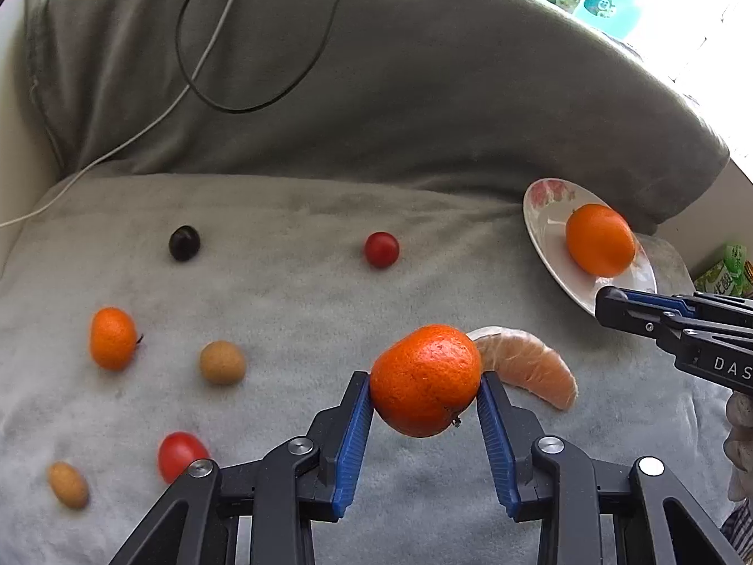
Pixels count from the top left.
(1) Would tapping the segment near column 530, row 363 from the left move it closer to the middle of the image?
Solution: no
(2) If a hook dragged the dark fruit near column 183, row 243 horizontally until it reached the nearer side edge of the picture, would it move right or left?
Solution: left
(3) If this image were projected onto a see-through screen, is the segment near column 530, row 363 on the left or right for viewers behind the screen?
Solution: left
